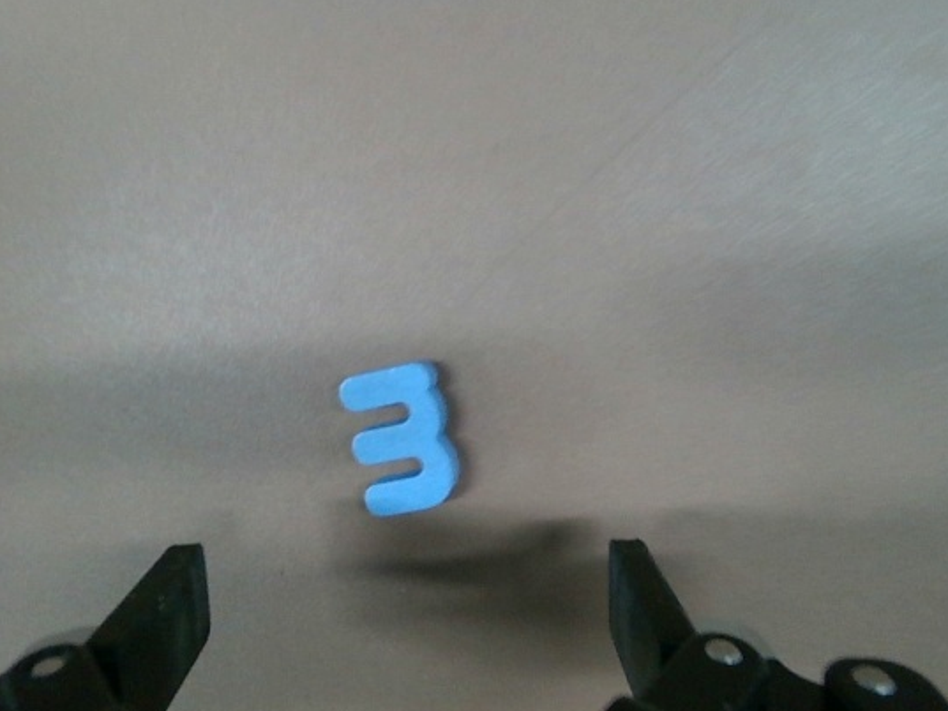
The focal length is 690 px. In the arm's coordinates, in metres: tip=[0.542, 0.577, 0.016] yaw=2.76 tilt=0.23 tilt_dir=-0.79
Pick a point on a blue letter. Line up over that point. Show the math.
Blue letter: at (405, 441)
Spot straight below the gripper: (427, 525)
Offset right in the image ≈ -0.004 m
Offset up in the image ≈ 0.024 m
Image right, in the arm's axes = (cos(yaw), sin(yaw)) = (cos(2.76), sin(2.76)) = (-0.928, 0.372)
Image up, in the arm's axes = (-sin(yaw), cos(yaw)) = (-0.372, -0.928)
Move = offset right * image right + offset up * image up = -0.004 * (-0.928, 0.372) + 0.024 * (-0.372, -0.928) = (-0.005, -0.024) m
Target = tip + move = (0.542, 0.577) + (-0.005, -0.024) = (0.537, 0.553) m
Distance to move = sqrt((-0.005)^2 + (-0.024)^2) = 0.025 m
Lined up to begin with (within 0.02 m)? 0.025 >= 0.02, so no
